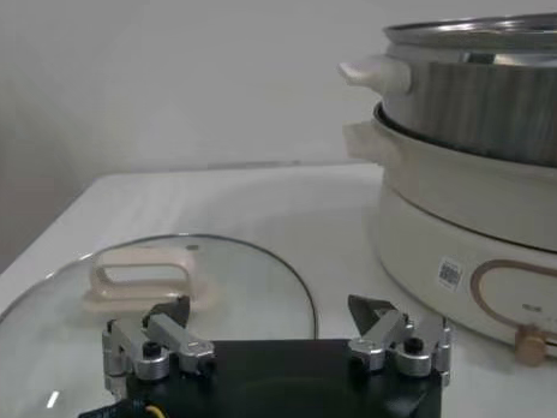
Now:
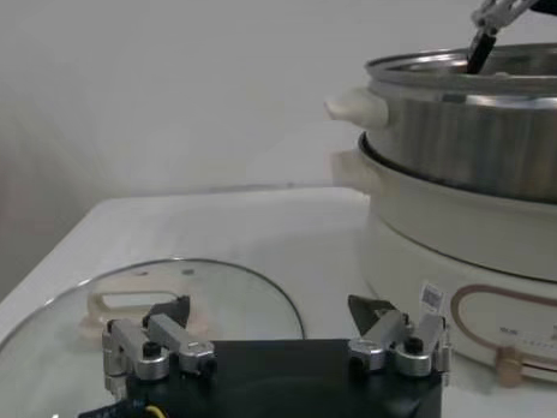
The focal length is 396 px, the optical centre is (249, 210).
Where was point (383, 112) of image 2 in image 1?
[405, 76]
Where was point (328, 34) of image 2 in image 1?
[339, 2]
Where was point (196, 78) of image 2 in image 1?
[200, 49]
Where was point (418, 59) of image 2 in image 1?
[436, 26]
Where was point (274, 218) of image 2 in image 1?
[280, 194]
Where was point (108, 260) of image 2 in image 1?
[110, 234]
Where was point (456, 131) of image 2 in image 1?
[486, 94]
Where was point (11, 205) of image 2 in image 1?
[9, 180]
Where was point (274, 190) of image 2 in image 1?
[279, 167]
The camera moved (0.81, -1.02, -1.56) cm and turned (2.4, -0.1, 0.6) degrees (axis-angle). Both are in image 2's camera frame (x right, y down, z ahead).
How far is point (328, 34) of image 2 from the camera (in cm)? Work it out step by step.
Same point in image 1: (339, 2)
Lens distortion: small
Corrected for the turn = (339, 2) rotated by (-2.4, 0.1, -0.6) degrees = (336, 22)
Disparity in y = 22 − 34 = -12 px
Pixels from centre = 22 − 210 = -188 px
Depth = (focal length × move down − pixels from centre × move ahead) ÷ disparity = (396 × (-1.02) − (-188) × (-1.56)) ÷ (-12) = (-403.92 − 293.28) ÷ (-12) = -697.2 ÷ (-12) = 58.1 cm
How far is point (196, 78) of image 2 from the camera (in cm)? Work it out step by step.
Same point in image 1: (200, 49)
Lens distortion: small
Corrected for the turn = (200, 49) rotated by (-2.4, 0.1, -0.6) degrees = (200, 69)
Disparity in y = 69 − 78 = -9 px, too small to triangulate
Depth ≈ 62.2 cm
